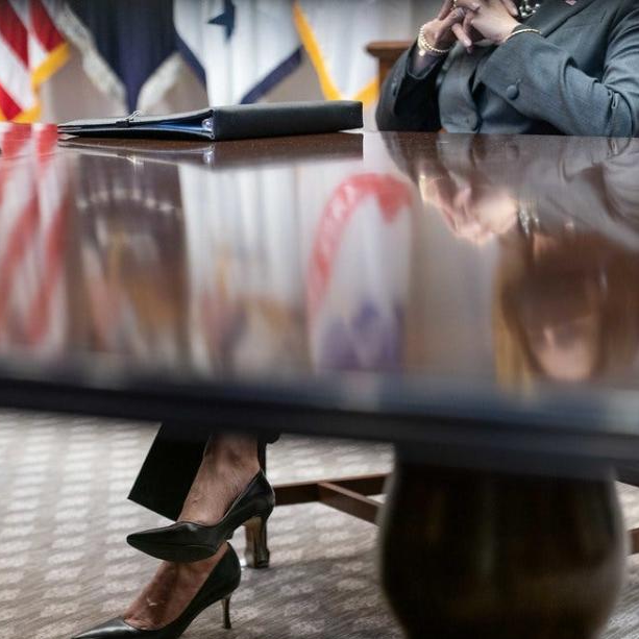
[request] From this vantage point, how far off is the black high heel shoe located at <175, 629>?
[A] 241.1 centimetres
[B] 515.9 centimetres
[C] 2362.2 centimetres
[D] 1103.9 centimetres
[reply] [A]
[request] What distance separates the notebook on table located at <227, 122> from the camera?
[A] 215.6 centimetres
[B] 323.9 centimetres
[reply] [A]
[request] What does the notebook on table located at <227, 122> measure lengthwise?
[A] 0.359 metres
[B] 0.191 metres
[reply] [A]
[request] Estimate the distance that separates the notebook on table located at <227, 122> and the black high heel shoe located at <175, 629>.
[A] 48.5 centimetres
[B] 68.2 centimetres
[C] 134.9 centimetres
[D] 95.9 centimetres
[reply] [B]
